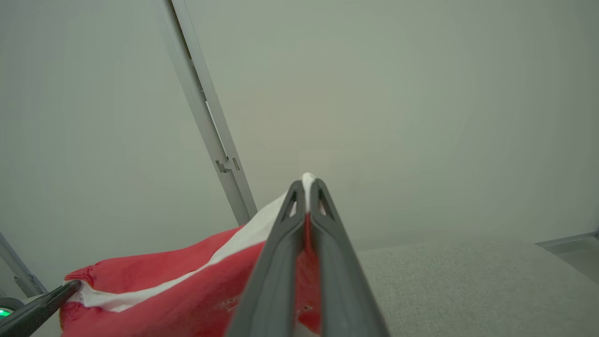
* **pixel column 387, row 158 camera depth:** 0.577 m.
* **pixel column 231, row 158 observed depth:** 0.621 m.
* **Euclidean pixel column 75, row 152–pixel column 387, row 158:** 0.895 m.
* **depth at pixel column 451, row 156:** 0.560 m.
